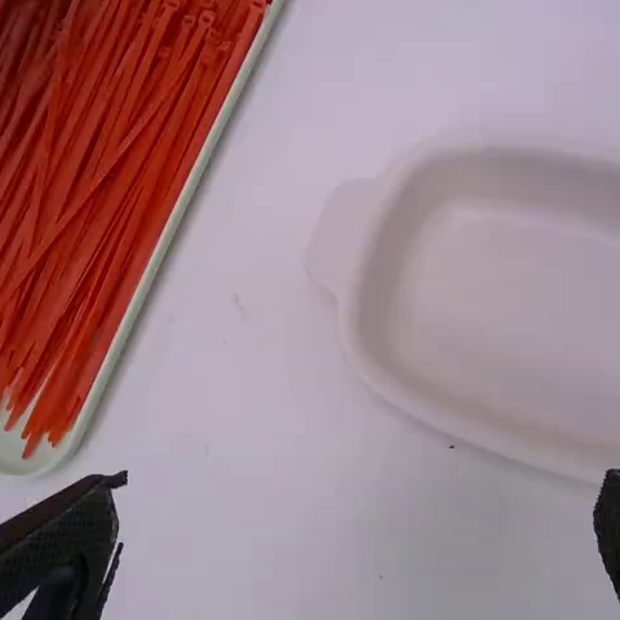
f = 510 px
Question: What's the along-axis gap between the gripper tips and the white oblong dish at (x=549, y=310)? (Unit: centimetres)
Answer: 16.2cm forward.

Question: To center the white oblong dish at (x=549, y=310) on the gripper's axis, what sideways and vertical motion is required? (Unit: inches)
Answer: To line the gripper up with the white oblong dish at (x=549, y=310) in its own frame, it should move 3.8in right and 1.5in down.

